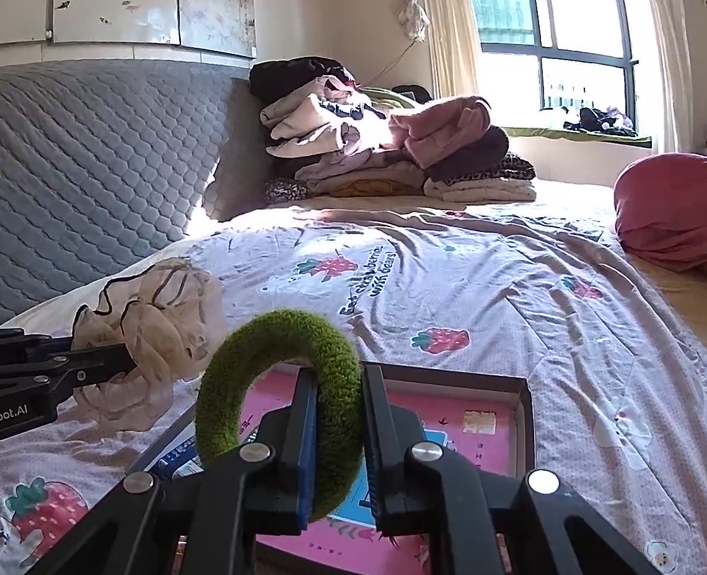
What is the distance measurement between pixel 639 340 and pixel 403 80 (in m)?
2.597

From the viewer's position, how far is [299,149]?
4.256 ft

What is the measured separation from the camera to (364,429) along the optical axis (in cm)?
9.6

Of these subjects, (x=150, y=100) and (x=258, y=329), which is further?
(x=150, y=100)

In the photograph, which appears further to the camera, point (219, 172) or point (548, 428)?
point (219, 172)

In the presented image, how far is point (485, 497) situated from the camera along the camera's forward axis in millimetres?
63

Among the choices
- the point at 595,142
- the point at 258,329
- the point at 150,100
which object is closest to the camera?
the point at 258,329

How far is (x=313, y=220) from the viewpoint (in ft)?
3.200

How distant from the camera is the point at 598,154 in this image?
2259 millimetres

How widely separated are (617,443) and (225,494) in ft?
1.106

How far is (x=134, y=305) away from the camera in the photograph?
17.4cm

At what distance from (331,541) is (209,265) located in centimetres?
62.8

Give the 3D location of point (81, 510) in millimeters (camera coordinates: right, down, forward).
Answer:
(-233, 196, 224)

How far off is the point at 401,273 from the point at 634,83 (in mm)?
3462

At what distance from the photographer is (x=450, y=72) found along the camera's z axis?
2240mm

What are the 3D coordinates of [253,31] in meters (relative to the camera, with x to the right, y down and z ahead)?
(-0.519, -1.355, 1.636)

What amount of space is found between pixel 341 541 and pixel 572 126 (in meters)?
3.103

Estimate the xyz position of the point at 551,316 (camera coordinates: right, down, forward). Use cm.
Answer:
(27.8, 4.2, 48.3)

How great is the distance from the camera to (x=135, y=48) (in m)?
0.997

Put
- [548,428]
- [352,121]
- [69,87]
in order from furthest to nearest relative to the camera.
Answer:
[352,121] > [69,87] > [548,428]

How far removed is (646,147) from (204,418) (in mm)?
3175

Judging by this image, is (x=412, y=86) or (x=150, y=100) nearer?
(x=150, y=100)

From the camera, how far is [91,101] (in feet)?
2.343
